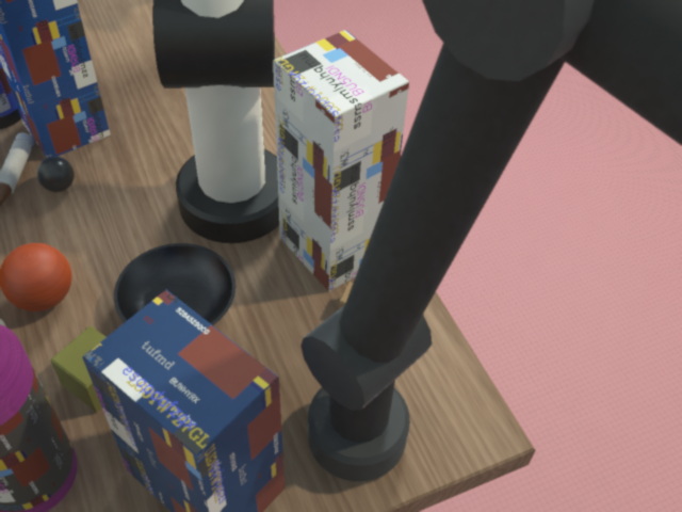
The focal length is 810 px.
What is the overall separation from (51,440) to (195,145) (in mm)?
274

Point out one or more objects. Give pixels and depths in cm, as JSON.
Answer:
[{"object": "box", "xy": [335, 150], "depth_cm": 57.8}, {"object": "bowl", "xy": [180, 276], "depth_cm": 70.7}, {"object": "ball", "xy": [35, 276], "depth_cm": 64.5}]

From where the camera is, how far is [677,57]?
237 mm

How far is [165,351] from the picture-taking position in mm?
478

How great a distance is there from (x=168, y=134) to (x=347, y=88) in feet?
1.027

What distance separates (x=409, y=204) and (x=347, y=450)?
27.0cm

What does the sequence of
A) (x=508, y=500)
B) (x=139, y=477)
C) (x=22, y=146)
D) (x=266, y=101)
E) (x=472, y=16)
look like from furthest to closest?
(x=508, y=500) → (x=266, y=101) → (x=22, y=146) → (x=139, y=477) → (x=472, y=16)

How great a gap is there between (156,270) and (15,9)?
0.808 ft

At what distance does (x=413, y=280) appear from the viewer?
40.4 cm

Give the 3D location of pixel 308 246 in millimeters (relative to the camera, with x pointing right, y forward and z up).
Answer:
(-28, 697, 8)

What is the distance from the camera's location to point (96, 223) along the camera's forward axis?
748 mm

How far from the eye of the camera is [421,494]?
593mm

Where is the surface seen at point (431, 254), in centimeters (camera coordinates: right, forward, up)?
(4.3, 38.3, 0.1)

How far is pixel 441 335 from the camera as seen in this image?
682 mm

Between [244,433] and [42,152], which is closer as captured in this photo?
[244,433]

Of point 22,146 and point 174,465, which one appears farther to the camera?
point 22,146

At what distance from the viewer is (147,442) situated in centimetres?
49.4

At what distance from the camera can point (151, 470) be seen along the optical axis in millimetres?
537
